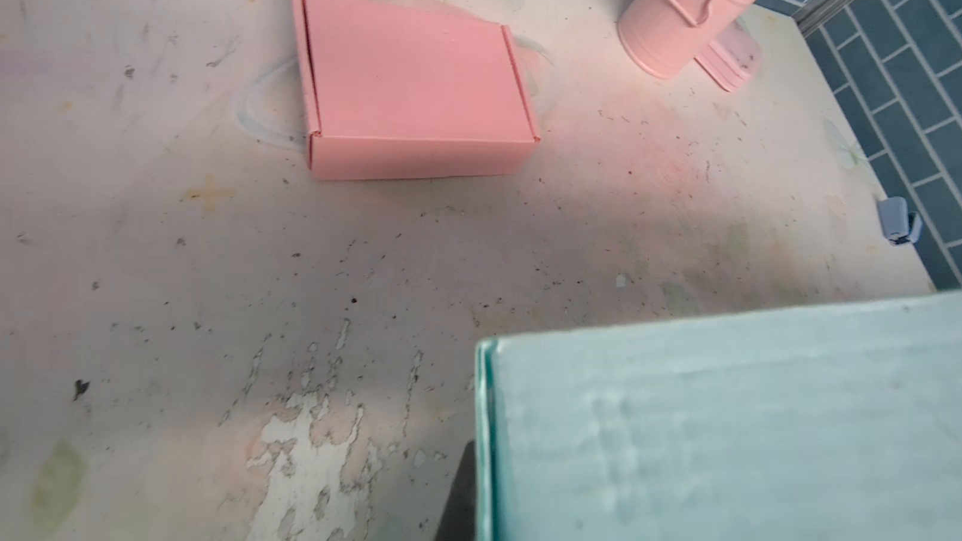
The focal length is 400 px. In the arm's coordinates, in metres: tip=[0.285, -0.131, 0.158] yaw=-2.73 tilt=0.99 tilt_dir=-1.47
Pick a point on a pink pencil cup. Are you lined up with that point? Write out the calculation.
Pink pencil cup: pixel (676, 13)
Going straight down, the gripper lands at: (373, 447)
Offset right in the image ≈ 0.238 m
Offset up in the image ≈ 0.353 m
Image right, in the arm's axes = (cos(yaw), sin(yaw)) = (cos(-2.73), sin(-2.73)) = (-0.916, -0.400)
Image up, in the arm's axes = (-sin(yaw), cos(yaw)) = (0.400, -0.916)
Move = offset right × image right + offset up × image up = 0.238 × (-0.916, -0.400) + 0.353 × (0.400, -0.916) = (-0.077, -0.419) m
Target = tip + move = (0.285, -0.131) + (-0.077, -0.419) = (0.208, -0.550) m
Length of the move = √((-0.077)² + (-0.419)²) = 0.426 m
Lined up (within 0.02 m)? 0.426 ≥ 0.02, so no
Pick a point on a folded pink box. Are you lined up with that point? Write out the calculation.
Folded pink box: pixel (416, 94)
Going straight down, the gripper lands at: (373, 447)
Offset right in the image ≈ -0.005 m (measured in the arm's xy plane; from this camera angle, the point appears right of the landing spot)
Offset up in the image ≈ 0.190 m
Image right, in the arm's axes = (cos(yaw), sin(yaw)) = (cos(-2.73), sin(-2.73)) = (-0.916, -0.400)
Image up, in the arm's axes = (-sin(yaw), cos(yaw)) = (0.400, -0.916)
Move = offset right × image right + offset up × image up = -0.005 × (-0.916, -0.400) + 0.190 × (0.400, -0.916) = (0.081, -0.172) m
Target = tip + move = (0.285, -0.131) + (0.081, -0.172) = (0.366, -0.303) m
Length of the move = √(0.081² + (-0.172)²) = 0.190 m
Lined up (within 0.02 m)? 0.190 ≥ 0.02, so no
